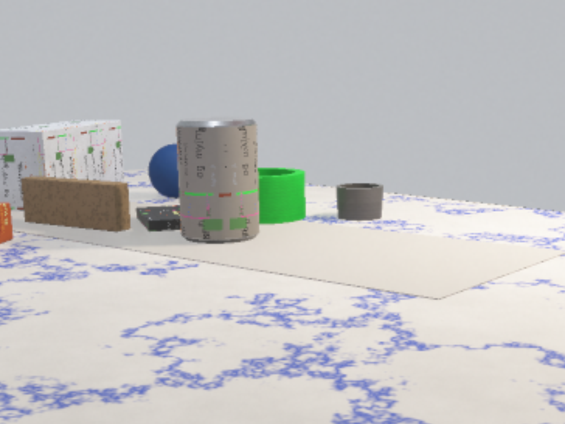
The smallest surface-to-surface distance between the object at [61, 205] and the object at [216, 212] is 2.9 inches.
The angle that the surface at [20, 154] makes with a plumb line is 0°.
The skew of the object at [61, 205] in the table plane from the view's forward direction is 55°.
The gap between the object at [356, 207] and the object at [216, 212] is 4.7 inches.
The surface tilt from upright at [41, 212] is 0°.
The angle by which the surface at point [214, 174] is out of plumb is 0°.
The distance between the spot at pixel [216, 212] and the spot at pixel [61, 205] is 8.1 inches.
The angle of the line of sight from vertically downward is 82°.
